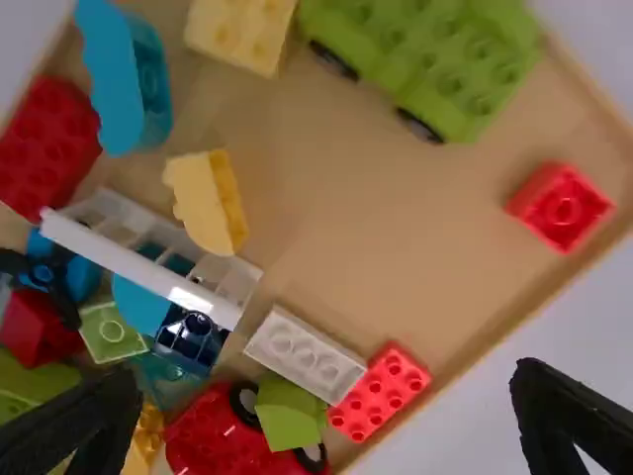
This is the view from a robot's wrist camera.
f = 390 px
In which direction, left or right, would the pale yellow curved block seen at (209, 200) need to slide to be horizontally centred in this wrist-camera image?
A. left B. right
B.
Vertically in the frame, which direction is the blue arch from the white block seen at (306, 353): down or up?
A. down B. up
B.
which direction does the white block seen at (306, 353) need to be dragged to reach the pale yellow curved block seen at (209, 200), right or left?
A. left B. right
A.
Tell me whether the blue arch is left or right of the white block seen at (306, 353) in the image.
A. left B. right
A.
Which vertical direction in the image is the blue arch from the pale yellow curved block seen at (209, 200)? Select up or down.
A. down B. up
B.
